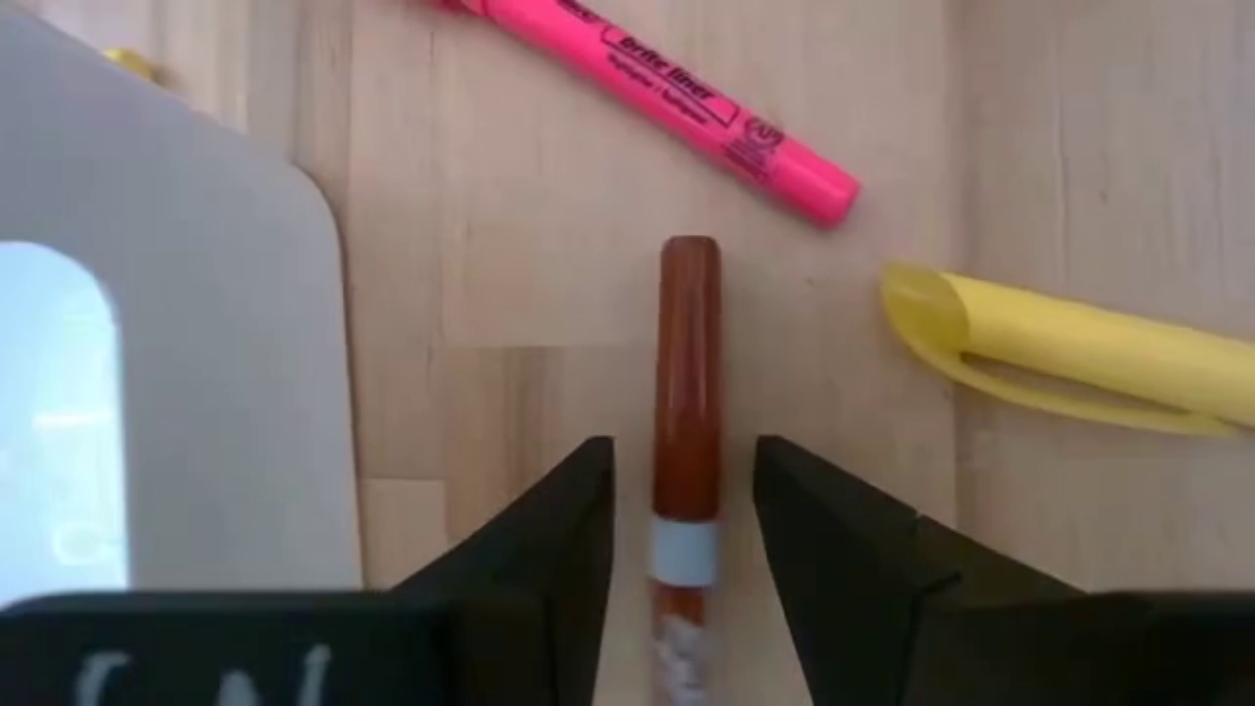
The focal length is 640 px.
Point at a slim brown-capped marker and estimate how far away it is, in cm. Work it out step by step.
Position in the image: (687, 383)
Edge pixels: (653, 469), (720, 471)
Size in the image = sqrt((720 - 653)^2 + (471 - 469)^2) = 67 px
Real size ≈ 1.1 cm
Distance from the camera = focal length * real size / size in the image = 640 * 1.1 / 67 = 10.5 cm
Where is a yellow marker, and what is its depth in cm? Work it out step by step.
Position in the image: (1069, 353)
Edge pixels: (1053, 412), (1079, 303)
Size in the image = sqrt((1079 - 1053)^2 + (412 - 303)^2) = 112 px
Real size ≈ 1.7 cm
Distance from the camera = focal length * real size / size in the image = 640 * 1.7 / 112 = 9.7 cm
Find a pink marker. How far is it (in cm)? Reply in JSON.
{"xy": [657, 89], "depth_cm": 10.4}
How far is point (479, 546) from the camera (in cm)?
6.8
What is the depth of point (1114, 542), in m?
0.096
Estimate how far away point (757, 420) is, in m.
0.107
